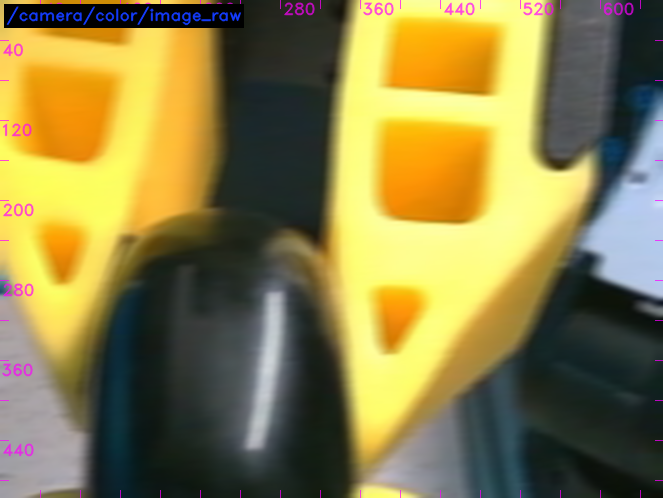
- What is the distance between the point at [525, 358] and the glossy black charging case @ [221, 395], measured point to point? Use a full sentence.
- The straight-line distance between the point at [525, 358] and the glossy black charging case @ [221, 395] is 35.4 centimetres.
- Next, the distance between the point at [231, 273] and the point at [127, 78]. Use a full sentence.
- The estimated distance from the point at [127, 78] to the point at [231, 273] is 3.5 centimetres.
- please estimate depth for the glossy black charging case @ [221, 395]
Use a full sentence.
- Along the camera's viewing axis, the glossy black charging case @ [221, 395] is 6.4 centimetres out.
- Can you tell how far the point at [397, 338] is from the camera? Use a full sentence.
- The point at [397, 338] lies at roughly 9.4 centimetres from the camera.
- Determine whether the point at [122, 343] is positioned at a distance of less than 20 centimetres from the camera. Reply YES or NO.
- YES
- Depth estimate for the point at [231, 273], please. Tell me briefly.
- The point at [231, 273] sits 7.0 centimetres from the camera.
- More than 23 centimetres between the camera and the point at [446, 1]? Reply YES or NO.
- NO
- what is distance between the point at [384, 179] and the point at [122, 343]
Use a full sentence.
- In the real scene, the point at [384, 179] and the point at [122, 343] are separated by 4.2 centimetres, point to point.
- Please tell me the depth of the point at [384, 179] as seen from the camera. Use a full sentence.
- Seen from the camera, the point at [384, 179] lies at a depth of 10.2 centimetres.
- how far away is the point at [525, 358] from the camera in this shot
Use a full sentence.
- Along the camera's viewing axis, the point at [525, 358] is 40.6 centimetres out.
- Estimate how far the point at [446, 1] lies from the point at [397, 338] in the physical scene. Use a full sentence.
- The Euclidean distance from the point at [397, 338] to the point at [446, 1] measures 3.4 centimetres.
